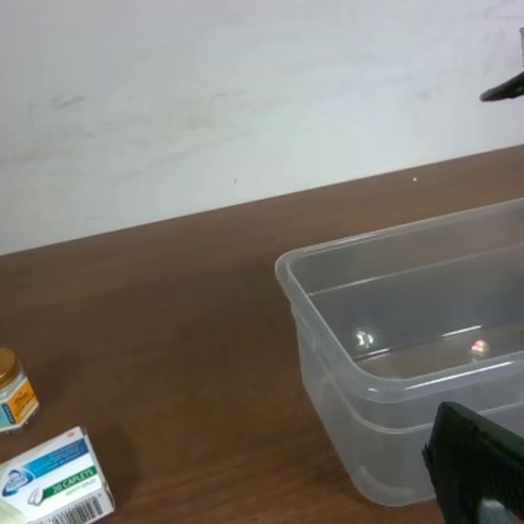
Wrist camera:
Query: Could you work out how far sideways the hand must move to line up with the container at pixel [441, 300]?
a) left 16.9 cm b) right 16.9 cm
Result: b
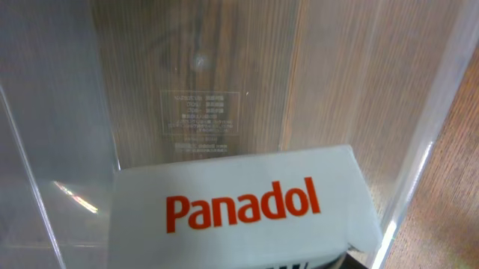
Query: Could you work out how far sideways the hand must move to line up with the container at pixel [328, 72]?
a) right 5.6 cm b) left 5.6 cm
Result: a
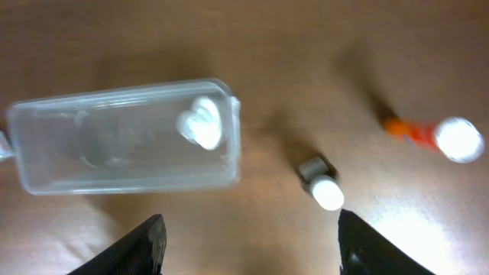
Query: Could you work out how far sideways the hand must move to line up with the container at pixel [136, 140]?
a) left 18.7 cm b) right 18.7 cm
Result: a
